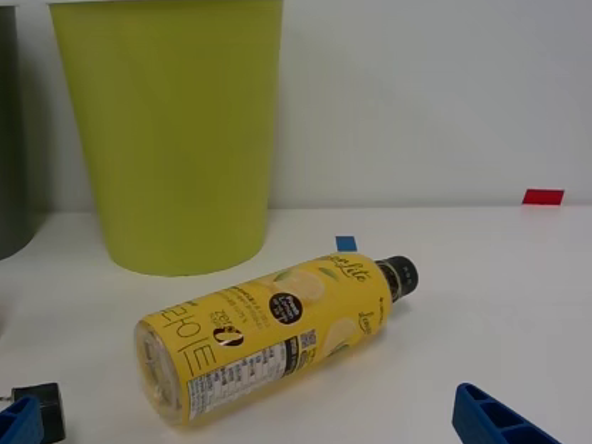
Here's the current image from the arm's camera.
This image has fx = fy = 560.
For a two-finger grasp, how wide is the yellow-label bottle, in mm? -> ~60 millimeters
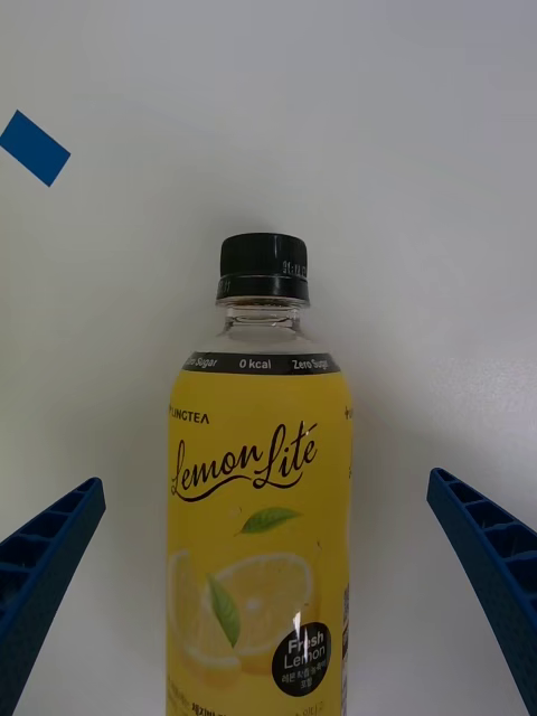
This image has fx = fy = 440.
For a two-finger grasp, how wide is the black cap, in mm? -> ~28 millimeters
